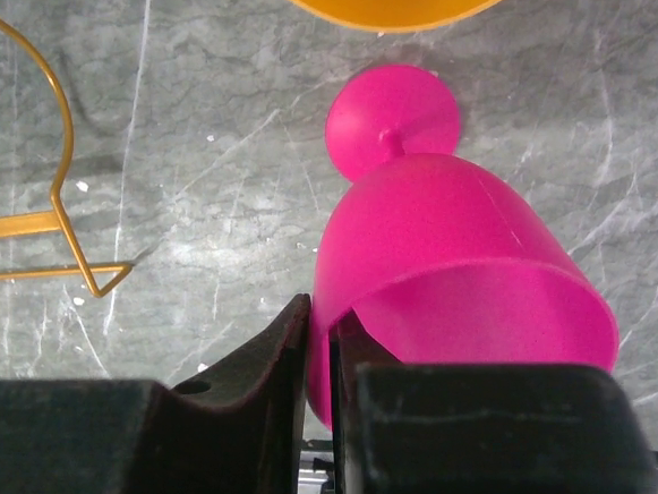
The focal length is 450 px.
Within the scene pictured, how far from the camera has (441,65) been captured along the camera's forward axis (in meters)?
0.24

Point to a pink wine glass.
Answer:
(455, 263)

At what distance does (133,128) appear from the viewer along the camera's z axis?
27.6 centimetres

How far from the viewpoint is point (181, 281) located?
1.046 ft

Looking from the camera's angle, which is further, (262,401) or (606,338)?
(606,338)

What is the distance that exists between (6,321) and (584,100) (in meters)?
0.44

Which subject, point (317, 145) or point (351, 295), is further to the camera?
point (317, 145)

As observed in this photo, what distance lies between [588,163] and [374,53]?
138mm

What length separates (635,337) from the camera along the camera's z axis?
295 mm

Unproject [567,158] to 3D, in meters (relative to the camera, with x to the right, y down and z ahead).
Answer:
(0.138, -0.051, 0.252)

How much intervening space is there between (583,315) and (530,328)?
2.4 centimetres

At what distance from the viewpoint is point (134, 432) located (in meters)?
0.03

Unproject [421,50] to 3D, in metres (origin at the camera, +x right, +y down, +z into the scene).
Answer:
(0.050, -0.106, 0.238)

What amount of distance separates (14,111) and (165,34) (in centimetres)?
11.5

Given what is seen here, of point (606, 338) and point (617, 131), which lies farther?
point (617, 131)

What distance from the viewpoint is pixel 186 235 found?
303 millimetres

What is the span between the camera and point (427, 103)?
0.799ft

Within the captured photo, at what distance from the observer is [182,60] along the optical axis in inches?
10.07
